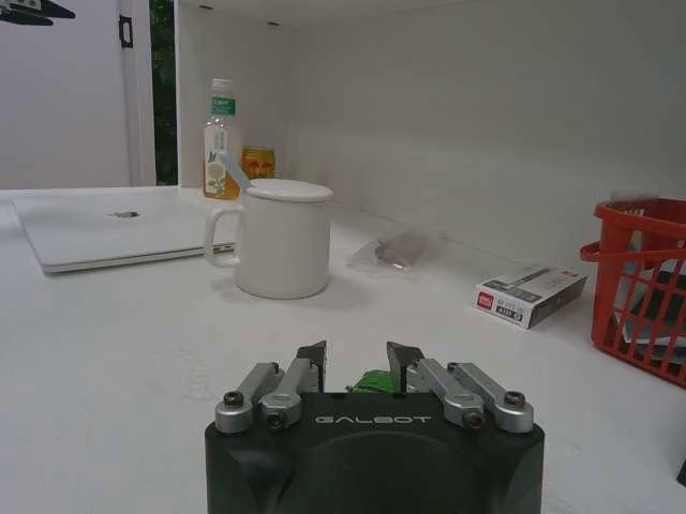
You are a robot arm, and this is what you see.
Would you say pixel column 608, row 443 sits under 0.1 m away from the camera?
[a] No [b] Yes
[a]
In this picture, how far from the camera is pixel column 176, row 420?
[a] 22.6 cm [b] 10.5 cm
[a]
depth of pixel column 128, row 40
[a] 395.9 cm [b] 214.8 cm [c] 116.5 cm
[b]
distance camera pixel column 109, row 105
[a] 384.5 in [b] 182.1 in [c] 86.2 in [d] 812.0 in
[c]
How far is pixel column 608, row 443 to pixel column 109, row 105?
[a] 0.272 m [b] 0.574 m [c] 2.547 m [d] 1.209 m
[c]
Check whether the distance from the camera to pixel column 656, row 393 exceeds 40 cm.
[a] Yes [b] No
[b]
